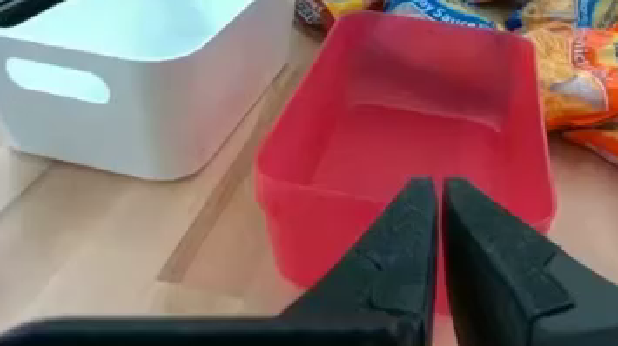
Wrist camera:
> The red tray at [401, 115] within 100 millimetres of the fingers' ends?
A: Yes
B: No
B: No
